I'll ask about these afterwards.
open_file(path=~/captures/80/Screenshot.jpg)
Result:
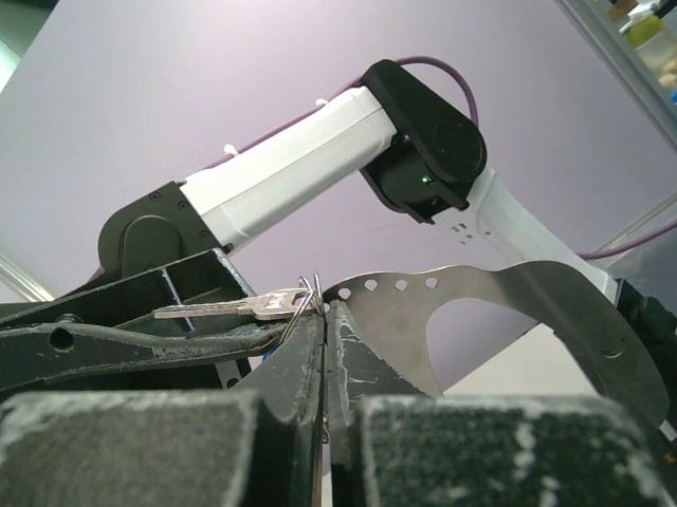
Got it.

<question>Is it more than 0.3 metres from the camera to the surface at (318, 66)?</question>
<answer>yep</answer>
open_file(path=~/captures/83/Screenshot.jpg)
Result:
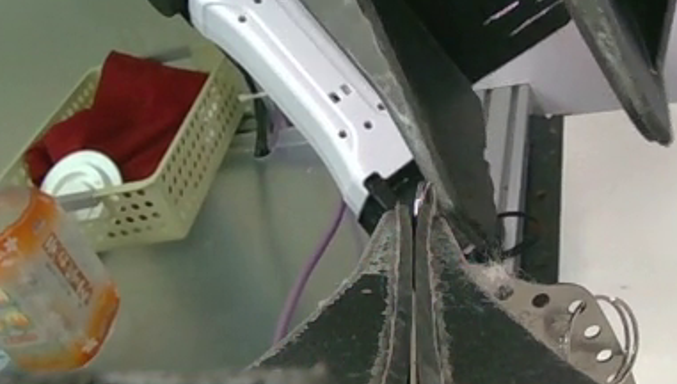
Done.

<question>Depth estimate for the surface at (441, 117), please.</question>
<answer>It's 0.187 metres away.</answer>
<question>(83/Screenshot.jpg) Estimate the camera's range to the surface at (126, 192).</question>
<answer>Roughly 0.764 metres from the viewpoint.</answer>
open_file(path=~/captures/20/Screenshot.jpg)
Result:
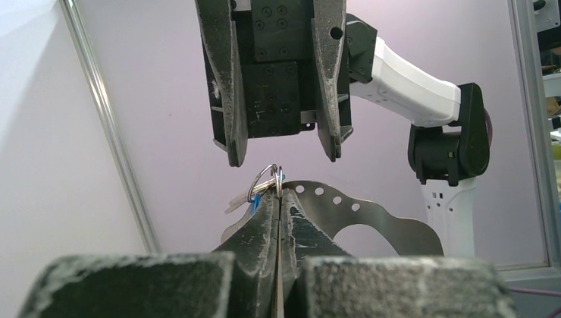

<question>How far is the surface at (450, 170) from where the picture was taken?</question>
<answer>That's 0.441 metres.</answer>
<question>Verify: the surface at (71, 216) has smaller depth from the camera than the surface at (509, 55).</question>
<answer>nope</answer>
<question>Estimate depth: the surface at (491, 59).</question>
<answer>I'd estimate 0.679 metres.</answer>
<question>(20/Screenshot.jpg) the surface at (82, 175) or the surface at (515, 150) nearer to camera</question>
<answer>The surface at (515, 150) sits closer.</answer>
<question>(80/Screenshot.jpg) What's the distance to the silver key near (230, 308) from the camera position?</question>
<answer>Maybe 0.148 metres.</answer>
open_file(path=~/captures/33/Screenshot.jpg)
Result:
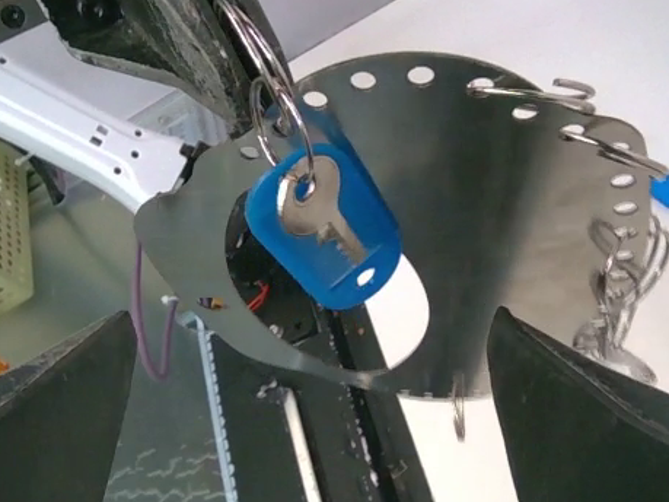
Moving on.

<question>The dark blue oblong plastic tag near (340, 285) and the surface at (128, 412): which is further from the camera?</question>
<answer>The more distant is the surface at (128, 412).</answer>
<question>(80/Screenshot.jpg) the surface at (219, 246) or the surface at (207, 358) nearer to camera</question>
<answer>Closer: the surface at (207, 358)</answer>
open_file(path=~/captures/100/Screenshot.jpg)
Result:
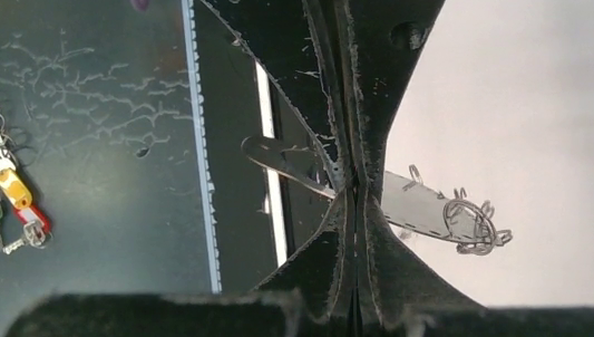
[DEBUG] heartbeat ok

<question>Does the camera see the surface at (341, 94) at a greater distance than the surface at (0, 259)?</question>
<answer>nope</answer>
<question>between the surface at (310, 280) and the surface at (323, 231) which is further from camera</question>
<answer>The surface at (323, 231) lies farther out.</answer>
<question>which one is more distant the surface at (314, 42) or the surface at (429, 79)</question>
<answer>The surface at (429, 79).</answer>
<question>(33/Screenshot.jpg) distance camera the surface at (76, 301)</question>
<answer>I'd say 0.700 metres.</answer>
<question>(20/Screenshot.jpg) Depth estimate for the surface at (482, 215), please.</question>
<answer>About 0.745 metres from the camera.</answer>
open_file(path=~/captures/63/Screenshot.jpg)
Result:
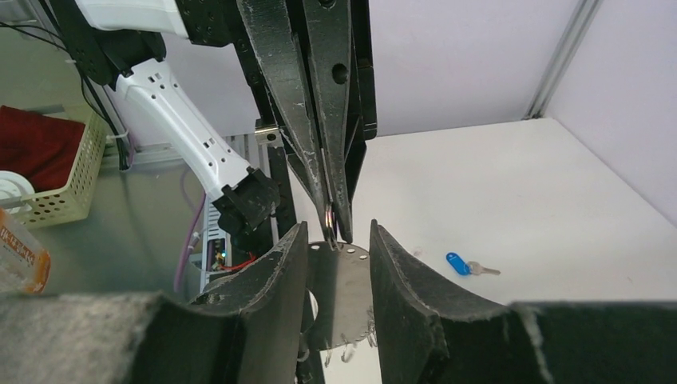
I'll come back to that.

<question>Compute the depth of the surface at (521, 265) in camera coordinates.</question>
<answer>It's about 0.582 metres away.</answer>
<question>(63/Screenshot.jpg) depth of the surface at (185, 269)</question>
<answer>The camera is 0.556 metres from the surface at (185, 269).</answer>
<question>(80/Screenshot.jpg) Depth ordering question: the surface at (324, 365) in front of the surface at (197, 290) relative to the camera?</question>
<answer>yep</answer>
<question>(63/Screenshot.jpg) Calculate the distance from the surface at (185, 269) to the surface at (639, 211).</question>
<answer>approx 0.854 metres</answer>
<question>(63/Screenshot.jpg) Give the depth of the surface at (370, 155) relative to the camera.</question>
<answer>It's about 0.769 metres away.</answer>
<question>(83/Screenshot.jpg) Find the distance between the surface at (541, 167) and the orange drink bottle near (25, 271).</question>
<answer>The distance is about 0.447 metres.</answer>
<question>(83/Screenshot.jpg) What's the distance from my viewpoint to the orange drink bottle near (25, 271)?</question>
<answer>About 0.631 metres from the camera.</answer>
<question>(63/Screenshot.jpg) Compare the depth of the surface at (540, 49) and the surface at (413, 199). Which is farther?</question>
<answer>Farther: the surface at (540, 49)</answer>
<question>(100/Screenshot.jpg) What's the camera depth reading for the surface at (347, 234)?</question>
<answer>Around 0.105 metres.</answer>
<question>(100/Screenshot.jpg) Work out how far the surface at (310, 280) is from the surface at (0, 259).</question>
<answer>roughly 0.568 metres</answer>
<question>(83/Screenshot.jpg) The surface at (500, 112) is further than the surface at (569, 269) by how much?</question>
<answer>0.186 metres, approximately.</answer>
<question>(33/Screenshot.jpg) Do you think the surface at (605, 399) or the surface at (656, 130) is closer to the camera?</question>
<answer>It's the surface at (605, 399).</answer>
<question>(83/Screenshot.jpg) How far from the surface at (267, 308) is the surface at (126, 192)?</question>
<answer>They're about 0.192 metres apart.</answer>
